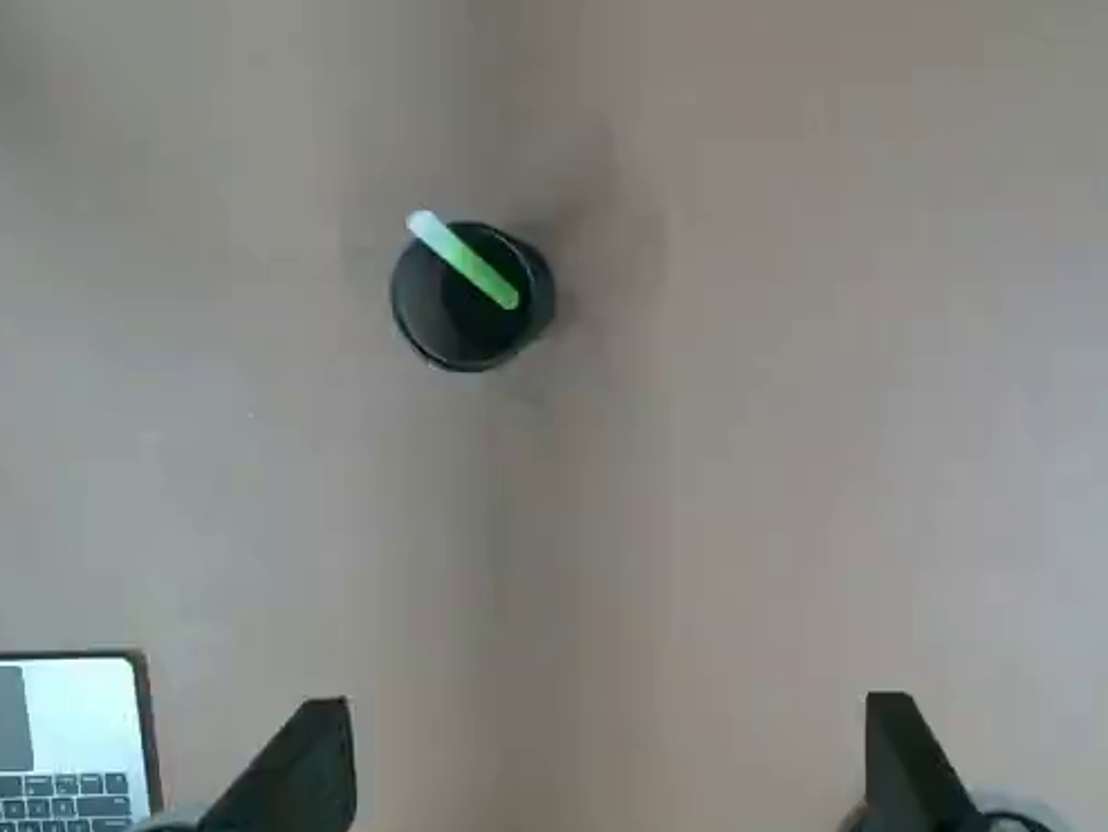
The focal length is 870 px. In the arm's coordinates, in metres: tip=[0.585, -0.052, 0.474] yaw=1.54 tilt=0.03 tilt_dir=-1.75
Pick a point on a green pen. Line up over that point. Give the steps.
Green pen: at (425, 223)
Spot straight below the gripper: (671, 397)
Gap right in the image ≈ -0.132 m
Gap up in the image ≈ 0.114 m
Image right, in the arm's axes = (cos(yaw), sin(yaw)) = (cos(1.54), sin(1.54)) = (0.031, 1.000)
Image up, in the arm's axes = (-sin(yaw), cos(yaw)) = (-1.000, 0.031)
Move = gap right × image right + gap up × image up = -0.132 × (0.031, 1.000) + 0.114 × (-1.000, 0.031) = (-0.118, -0.128) m
Target = tip + move = (0.585, -0.052) + (-0.118, -0.128) = (0.467, -0.180) m
Distance to move = √((-0.118)² + (-0.128)²) = 0.174 m
Lined up already (within 0.02 m)? 0.174 ≥ 0.02, so no
